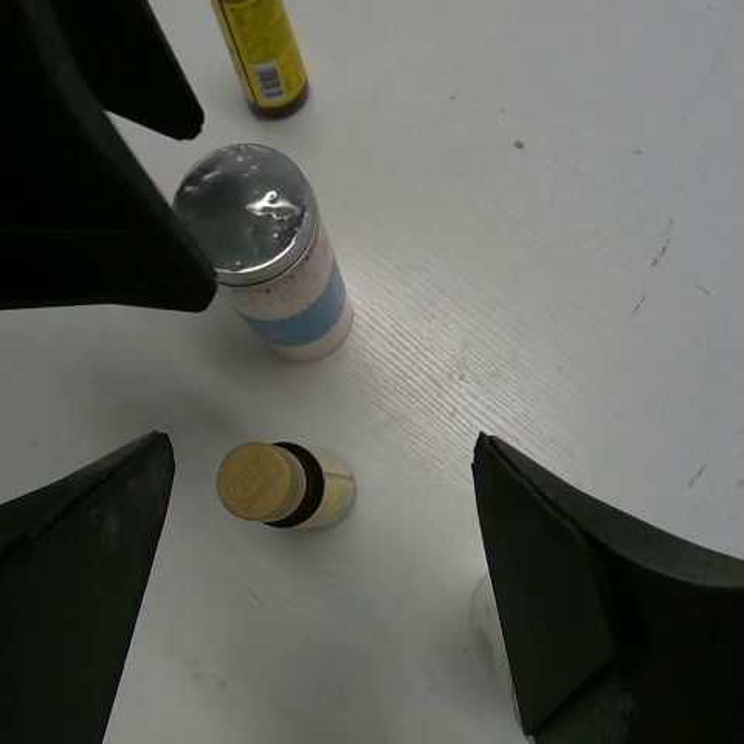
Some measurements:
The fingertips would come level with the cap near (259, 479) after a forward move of 0.029m.
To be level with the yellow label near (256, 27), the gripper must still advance 0.285m.
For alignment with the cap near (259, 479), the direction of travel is left.
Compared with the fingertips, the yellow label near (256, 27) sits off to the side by 0.047m left.
